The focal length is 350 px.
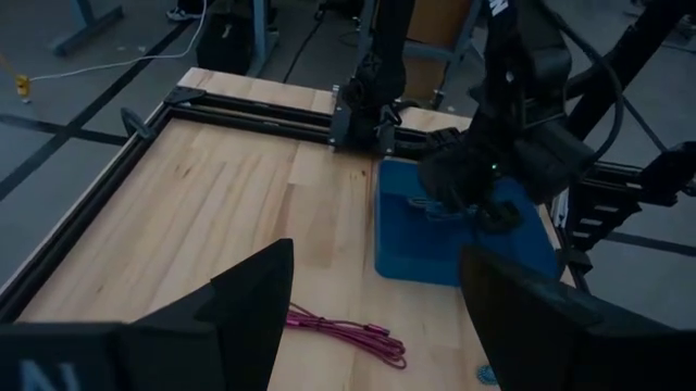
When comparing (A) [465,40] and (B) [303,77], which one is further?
(B) [303,77]

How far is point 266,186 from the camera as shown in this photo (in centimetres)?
59.4

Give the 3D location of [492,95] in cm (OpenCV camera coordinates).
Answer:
(15.5, -11.4, 38.4)

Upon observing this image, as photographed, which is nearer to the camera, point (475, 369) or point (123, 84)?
point (475, 369)

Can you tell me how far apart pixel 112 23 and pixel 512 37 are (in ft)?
11.225

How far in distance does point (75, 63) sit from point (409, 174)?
273.7 centimetres

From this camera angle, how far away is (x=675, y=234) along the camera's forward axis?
1.991 metres

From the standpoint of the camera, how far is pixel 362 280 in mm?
500

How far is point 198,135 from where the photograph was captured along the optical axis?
0.656 m

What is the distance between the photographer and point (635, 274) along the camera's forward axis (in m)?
1.747

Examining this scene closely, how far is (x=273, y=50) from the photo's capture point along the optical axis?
2715 millimetres

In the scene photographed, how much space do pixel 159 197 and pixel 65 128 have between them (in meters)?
1.896

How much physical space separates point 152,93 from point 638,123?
11.879 feet

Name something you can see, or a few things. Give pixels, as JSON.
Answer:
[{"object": "maroon cable", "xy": [347, 332]}]

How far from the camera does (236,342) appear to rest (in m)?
0.064

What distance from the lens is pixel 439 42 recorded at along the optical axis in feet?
7.406

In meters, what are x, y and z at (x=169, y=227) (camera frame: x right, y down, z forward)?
(-0.265, 0.042, 0.512)

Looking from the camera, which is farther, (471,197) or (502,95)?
(471,197)
